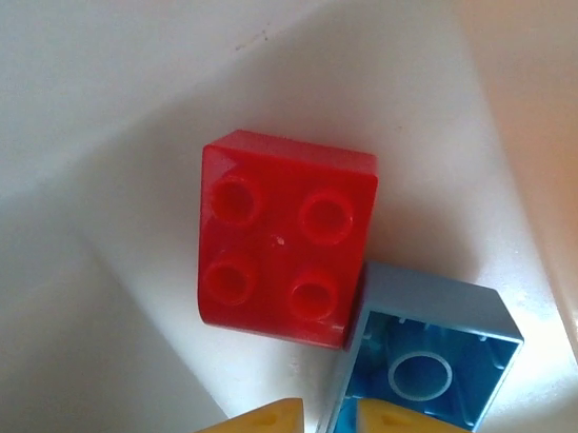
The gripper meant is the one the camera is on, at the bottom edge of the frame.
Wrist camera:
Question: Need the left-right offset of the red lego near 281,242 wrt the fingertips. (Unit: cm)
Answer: left by 0.9 cm

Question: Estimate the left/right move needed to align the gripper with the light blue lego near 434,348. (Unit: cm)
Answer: right by 2.1 cm

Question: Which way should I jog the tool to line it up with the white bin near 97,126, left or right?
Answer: left

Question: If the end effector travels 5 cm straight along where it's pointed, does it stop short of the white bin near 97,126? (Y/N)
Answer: N

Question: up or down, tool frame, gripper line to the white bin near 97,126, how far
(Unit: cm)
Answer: up by 5.9 cm

